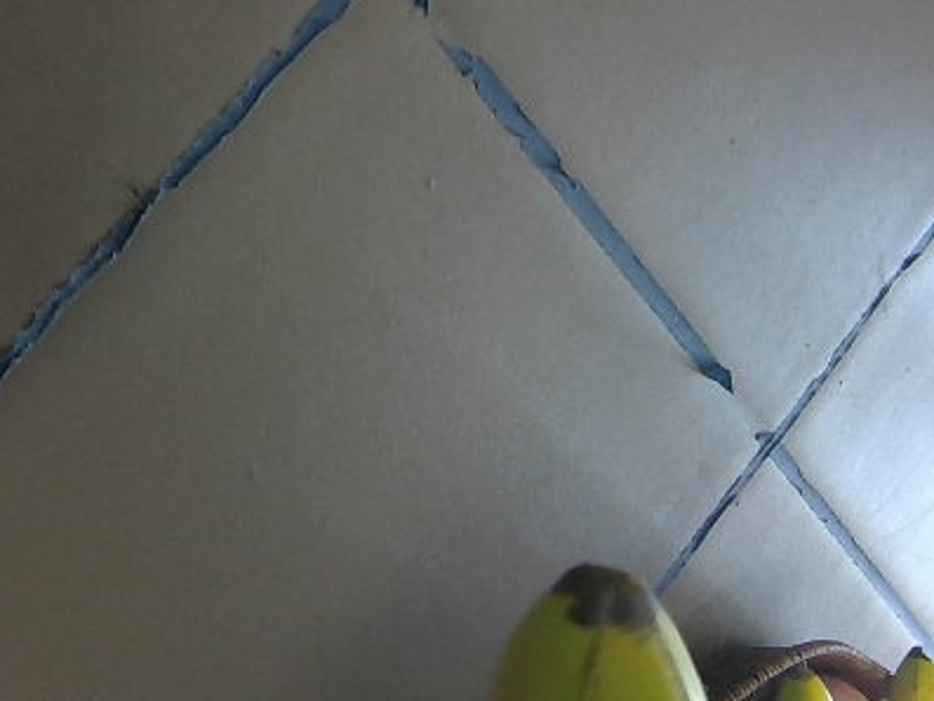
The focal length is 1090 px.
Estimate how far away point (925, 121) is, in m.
0.590
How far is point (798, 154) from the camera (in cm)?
53.1
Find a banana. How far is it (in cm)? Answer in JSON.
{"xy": [598, 695], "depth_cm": 15.1}
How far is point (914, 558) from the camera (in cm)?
79.3
